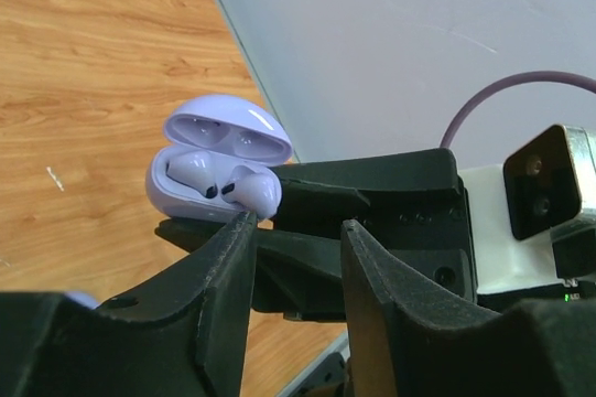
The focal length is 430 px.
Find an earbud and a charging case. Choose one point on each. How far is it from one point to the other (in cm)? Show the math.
Earbud: at (190, 169), depth ≈ 14.4 cm
Charging case: at (227, 126), depth ≈ 14.9 cm
Difference across the image ≈ 1.9 cm
Depth difference = 14.9 - 14.4 = 0.5 cm
Straight-line distance = √(difference across the image² + depth difference²) = √(1.9² + 0.5²) = 2.0 cm
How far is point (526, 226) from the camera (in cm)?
18.1
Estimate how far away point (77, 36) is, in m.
0.50
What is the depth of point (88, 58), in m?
0.49
